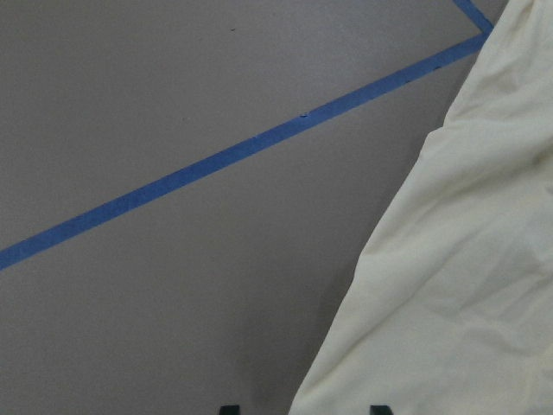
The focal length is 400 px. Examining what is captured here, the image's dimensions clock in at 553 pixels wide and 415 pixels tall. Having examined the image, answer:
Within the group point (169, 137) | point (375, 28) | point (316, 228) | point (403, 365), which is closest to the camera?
point (403, 365)

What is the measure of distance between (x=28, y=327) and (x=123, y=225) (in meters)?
0.063

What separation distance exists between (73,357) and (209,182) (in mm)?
104

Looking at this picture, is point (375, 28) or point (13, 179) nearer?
point (13, 179)

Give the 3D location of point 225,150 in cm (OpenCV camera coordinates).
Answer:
(-2.9, -3.3, 22.1)

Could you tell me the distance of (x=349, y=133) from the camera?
22.4cm

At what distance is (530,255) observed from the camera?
19.5 cm

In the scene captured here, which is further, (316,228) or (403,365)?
(316,228)

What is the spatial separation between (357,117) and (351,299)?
104 millimetres

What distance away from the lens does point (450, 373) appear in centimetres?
17.6

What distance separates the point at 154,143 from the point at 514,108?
20.3cm

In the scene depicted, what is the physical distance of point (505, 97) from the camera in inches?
9.02

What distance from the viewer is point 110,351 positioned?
183mm

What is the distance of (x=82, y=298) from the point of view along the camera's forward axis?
7.55 inches

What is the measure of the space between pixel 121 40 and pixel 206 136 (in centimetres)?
9.1

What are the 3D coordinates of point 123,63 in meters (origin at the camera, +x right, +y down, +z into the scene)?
(-0.093, -0.089, 0.243)

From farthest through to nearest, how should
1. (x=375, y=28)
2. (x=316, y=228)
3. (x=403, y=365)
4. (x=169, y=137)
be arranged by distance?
(x=375, y=28) → (x=169, y=137) → (x=316, y=228) → (x=403, y=365)

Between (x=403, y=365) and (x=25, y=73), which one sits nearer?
(x=403, y=365)

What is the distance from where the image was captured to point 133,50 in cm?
24.7

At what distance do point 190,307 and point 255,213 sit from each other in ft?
0.184

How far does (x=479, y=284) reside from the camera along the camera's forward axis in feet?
0.620

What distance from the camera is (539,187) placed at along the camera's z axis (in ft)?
0.687

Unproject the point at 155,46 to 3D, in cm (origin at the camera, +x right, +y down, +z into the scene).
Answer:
(-7.5, -10.1, 24.8)
